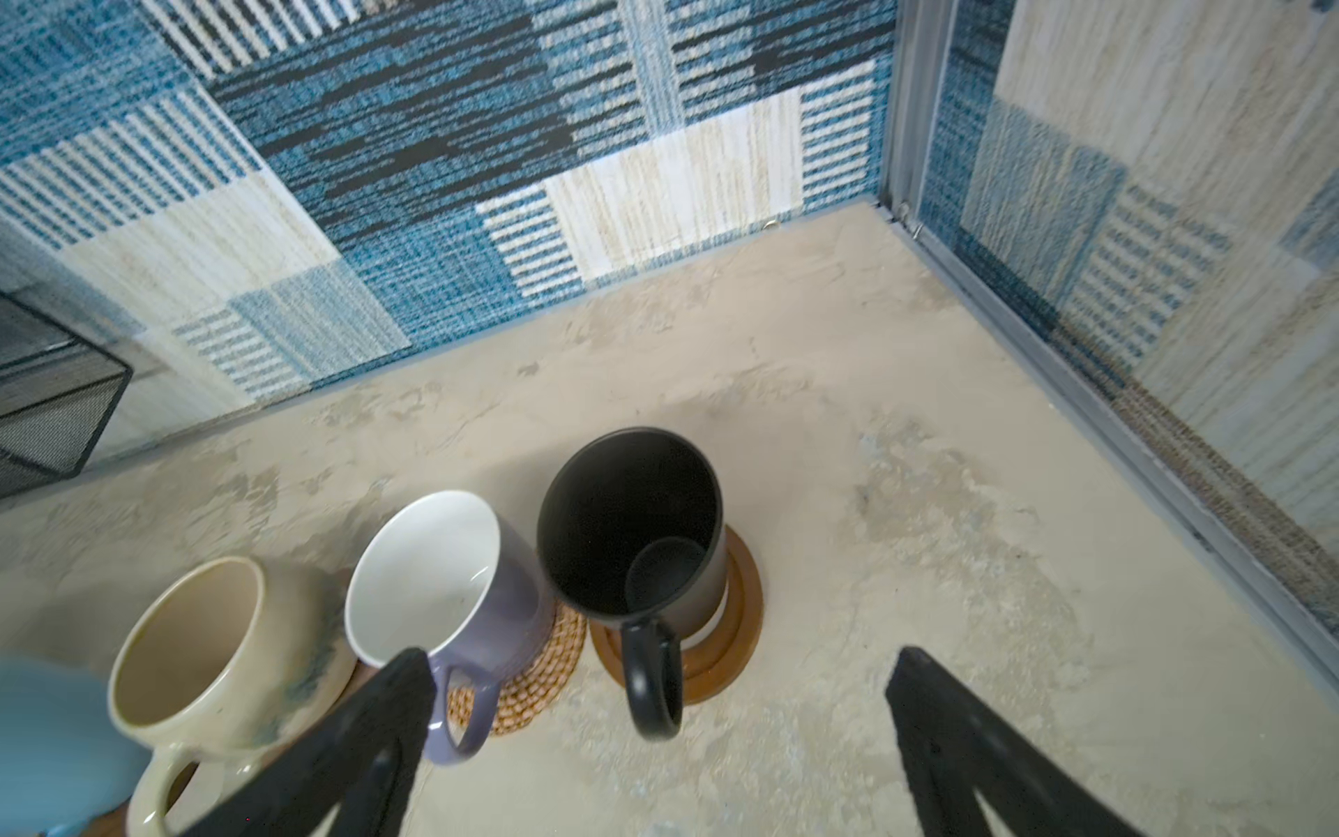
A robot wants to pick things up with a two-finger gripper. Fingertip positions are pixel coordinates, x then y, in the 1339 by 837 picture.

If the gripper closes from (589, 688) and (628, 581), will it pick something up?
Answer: Yes

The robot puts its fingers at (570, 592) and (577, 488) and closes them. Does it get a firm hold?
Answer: No

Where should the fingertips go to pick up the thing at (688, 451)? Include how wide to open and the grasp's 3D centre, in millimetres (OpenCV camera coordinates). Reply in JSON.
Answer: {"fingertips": [[540, 588], [695, 676]], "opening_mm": 88, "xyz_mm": [-24, 94, 219]}

